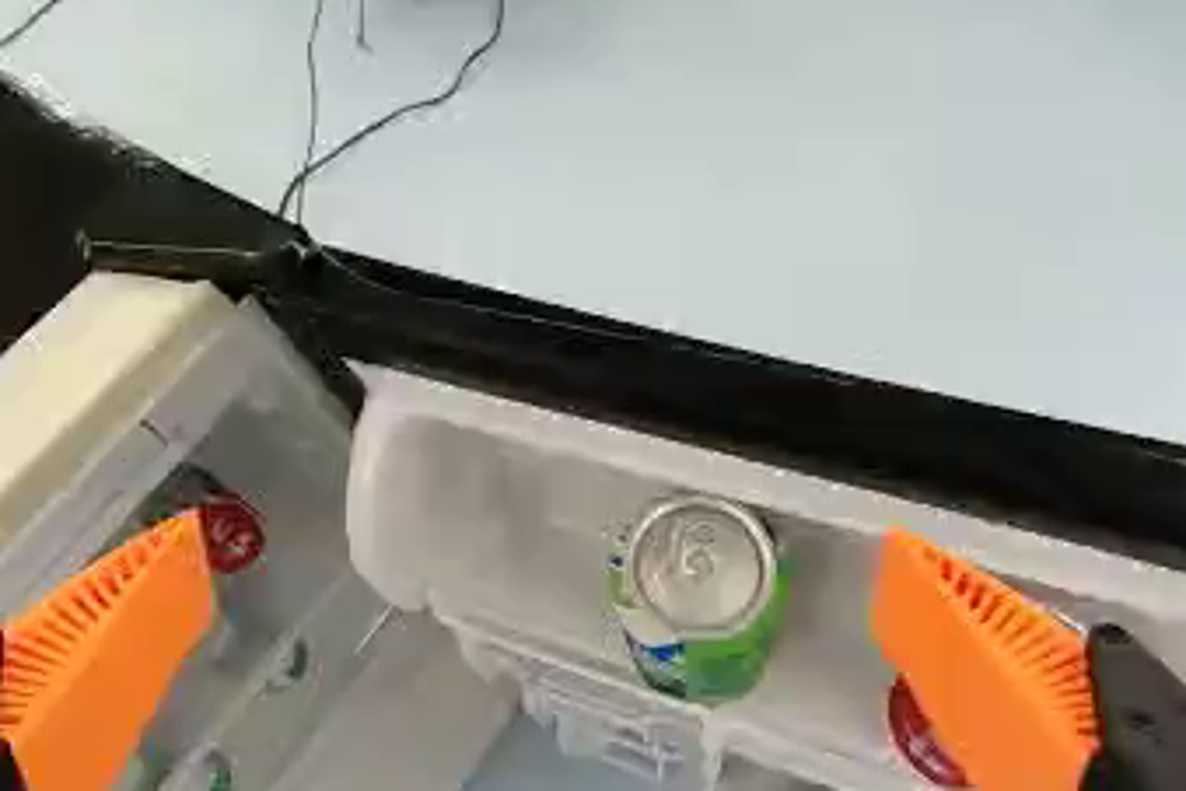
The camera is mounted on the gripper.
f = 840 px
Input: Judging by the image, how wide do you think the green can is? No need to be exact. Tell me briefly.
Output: About 57 mm.
